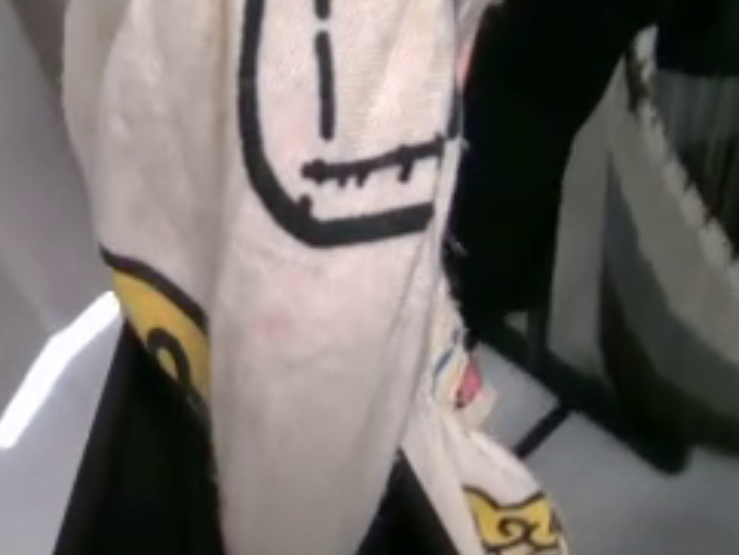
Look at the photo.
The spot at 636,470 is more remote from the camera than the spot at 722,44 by 54.6 cm.
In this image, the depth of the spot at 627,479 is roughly 120.3 cm.
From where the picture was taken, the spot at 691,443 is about 118.2 cm away.
